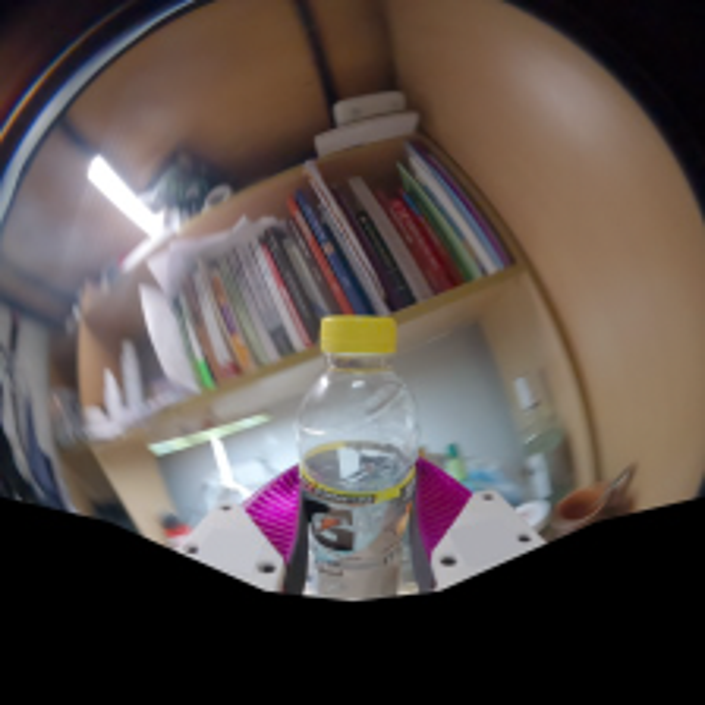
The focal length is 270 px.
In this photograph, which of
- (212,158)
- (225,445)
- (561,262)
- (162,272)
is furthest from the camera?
(225,445)

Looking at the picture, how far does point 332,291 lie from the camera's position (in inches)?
17.09

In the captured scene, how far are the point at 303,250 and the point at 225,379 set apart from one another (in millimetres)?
258

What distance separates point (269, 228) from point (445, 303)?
1.155 ft

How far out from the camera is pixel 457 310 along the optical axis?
433 mm

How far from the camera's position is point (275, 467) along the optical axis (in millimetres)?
723

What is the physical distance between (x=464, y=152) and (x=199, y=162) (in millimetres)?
566

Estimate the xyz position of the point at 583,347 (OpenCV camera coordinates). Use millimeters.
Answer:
(346, -5, 303)

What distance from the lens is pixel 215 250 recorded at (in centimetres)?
46.1

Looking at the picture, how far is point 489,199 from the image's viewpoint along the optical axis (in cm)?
39.5

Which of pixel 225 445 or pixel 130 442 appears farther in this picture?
pixel 225 445

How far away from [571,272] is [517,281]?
0.12 m

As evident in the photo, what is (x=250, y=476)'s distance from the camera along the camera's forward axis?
0.71 metres

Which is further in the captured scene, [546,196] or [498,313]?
[498,313]

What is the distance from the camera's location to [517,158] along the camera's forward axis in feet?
0.89

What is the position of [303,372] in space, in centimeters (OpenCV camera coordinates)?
(-8.1, 3.5, 43.6)

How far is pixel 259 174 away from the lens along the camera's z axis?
0.59 m
